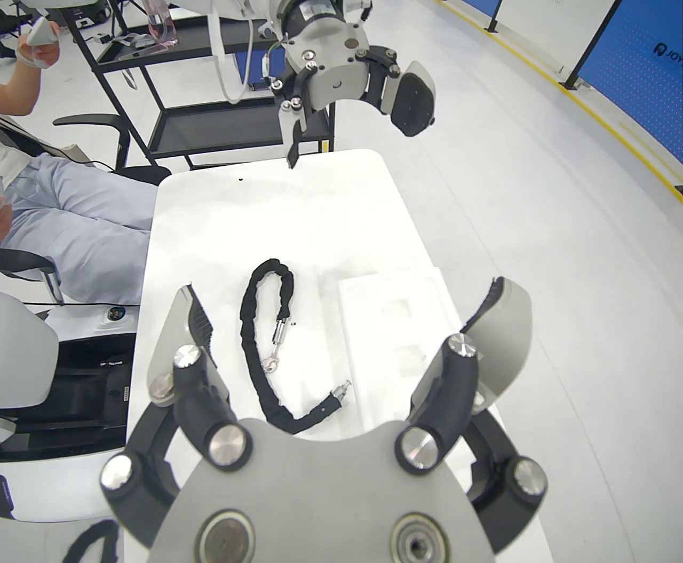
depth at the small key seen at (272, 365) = 17.4 in.
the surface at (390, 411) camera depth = 15.2 in.
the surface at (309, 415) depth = 15.5 in.
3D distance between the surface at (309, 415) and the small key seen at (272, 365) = 4.1 in.
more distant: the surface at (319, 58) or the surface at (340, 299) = The surface at (340, 299).
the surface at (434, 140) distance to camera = 66.4 in.
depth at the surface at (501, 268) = 48.4 in.
